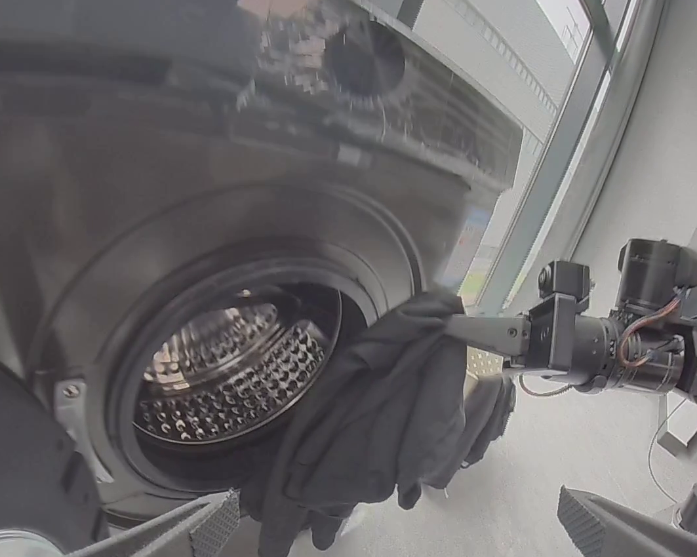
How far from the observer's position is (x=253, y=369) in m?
0.58

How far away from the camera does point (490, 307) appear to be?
2.12m

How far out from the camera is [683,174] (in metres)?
1.45

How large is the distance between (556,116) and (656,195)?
79.7cm

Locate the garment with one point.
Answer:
(378, 418)

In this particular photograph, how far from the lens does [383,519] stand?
2.273 feet

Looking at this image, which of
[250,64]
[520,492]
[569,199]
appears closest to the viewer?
[250,64]

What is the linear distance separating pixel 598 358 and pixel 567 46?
2039mm

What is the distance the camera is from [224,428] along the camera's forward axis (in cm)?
47.5

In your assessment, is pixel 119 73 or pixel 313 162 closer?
pixel 119 73

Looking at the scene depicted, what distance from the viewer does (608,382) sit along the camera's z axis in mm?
199

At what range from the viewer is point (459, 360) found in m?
0.24

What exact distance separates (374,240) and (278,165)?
0.446ft

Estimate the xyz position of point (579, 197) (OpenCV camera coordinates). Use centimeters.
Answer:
(135.7, -52.3, 175.6)

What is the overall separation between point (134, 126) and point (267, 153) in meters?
0.09

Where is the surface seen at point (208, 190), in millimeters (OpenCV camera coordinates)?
(-93, -59, 220)

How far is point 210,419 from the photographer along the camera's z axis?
49.4cm

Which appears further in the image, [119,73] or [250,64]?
[250,64]
